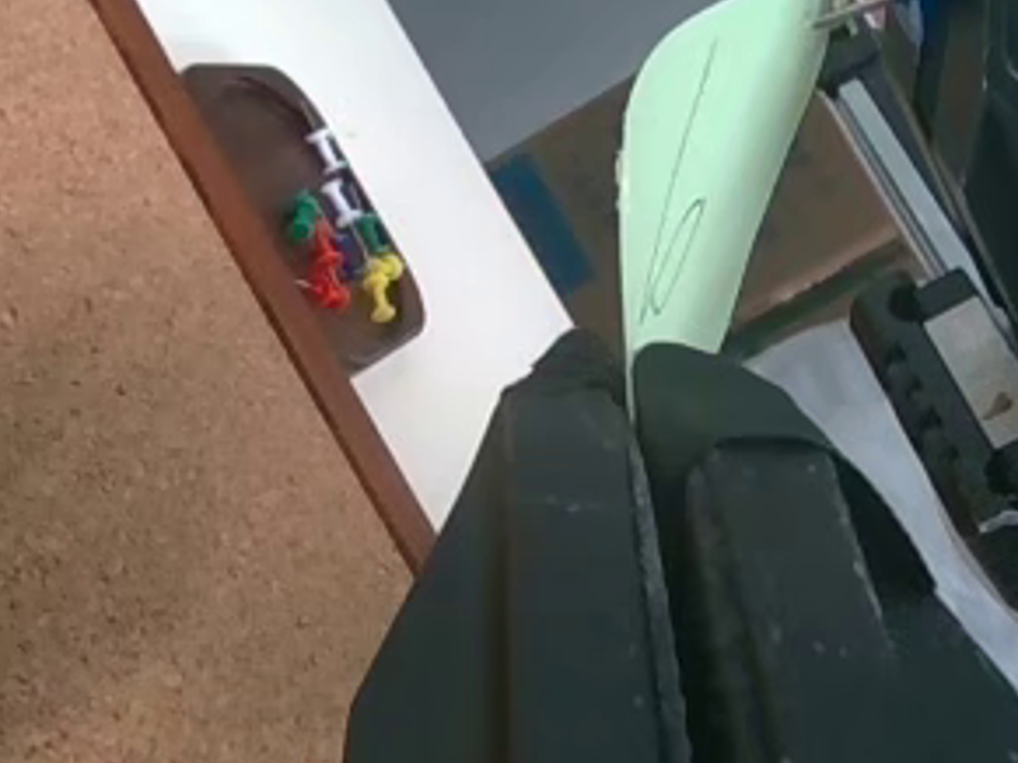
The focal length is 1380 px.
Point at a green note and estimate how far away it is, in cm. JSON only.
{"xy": [715, 106], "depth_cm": 13.2}
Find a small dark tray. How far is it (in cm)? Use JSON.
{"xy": [257, 110], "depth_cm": 38.1}
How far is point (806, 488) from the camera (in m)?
0.073
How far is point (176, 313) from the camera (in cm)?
27.7
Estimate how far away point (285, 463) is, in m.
0.285
